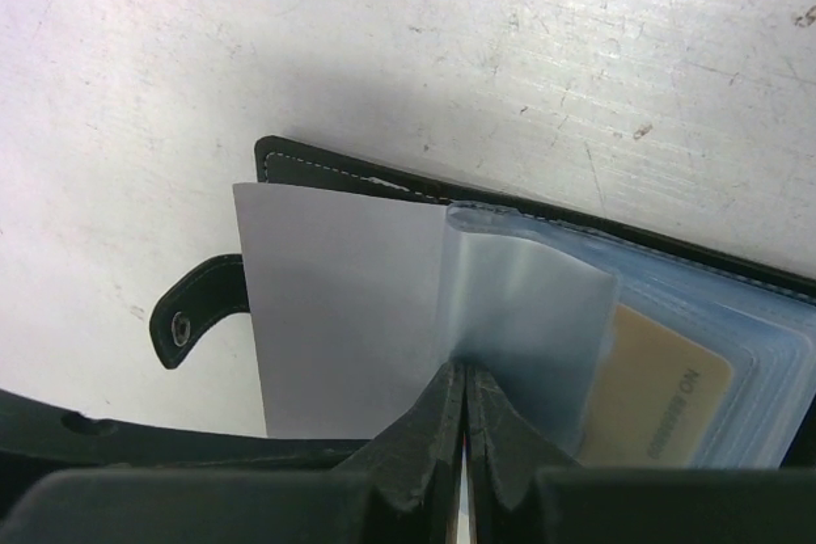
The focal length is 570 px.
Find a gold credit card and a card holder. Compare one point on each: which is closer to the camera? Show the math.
Gold credit card: at (662, 376), depth: about 12.5 cm
Card holder: at (207, 295), depth: about 16.7 cm
Compare the depths: 12.5 < 16.7
Answer: gold credit card
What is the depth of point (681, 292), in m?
0.119
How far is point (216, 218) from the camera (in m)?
0.185
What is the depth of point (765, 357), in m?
0.113
